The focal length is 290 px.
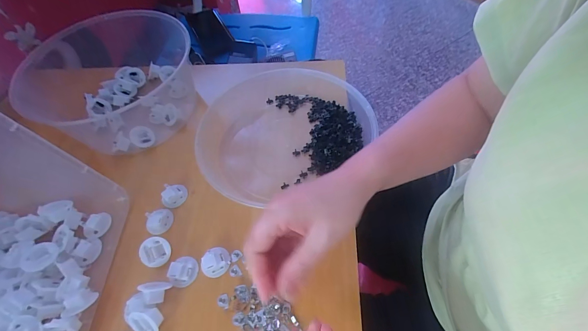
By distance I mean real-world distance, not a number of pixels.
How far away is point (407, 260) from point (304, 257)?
0.278 meters

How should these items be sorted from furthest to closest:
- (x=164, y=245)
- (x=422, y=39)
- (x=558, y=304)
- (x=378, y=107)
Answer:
(x=422, y=39) > (x=378, y=107) > (x=164, y=245) > (x=558, y=304)

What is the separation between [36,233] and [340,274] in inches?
15.02

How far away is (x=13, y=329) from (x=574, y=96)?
494 millimetres

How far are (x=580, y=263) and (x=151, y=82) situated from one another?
628mm

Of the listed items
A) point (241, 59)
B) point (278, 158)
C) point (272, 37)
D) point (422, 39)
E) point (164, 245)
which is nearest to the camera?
point (164, 245)

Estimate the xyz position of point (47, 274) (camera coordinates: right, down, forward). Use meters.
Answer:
(-0.287, 0.127, 0.336)

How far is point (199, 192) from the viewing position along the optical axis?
389 mm

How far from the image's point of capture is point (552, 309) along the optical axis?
163 mm

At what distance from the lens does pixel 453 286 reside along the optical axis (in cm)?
29.9

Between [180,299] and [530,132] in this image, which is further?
[180,299]

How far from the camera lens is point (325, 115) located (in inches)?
16.75

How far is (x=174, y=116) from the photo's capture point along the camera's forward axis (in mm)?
452

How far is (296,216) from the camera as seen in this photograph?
0.732 ft

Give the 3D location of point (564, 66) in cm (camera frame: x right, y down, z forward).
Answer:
(15.7, -5.8, 16.8)

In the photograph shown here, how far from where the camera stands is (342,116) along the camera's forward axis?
41.4 centimetres

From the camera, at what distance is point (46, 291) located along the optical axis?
30.9 cm

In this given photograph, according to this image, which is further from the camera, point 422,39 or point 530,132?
point 422,39

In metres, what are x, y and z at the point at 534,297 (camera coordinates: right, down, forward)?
(0.142, 0.077, 0.170)

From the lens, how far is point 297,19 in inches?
30.52

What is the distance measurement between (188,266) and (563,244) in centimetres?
32.1

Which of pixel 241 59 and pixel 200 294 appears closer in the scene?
pixel 200 294

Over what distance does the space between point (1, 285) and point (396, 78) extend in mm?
1356
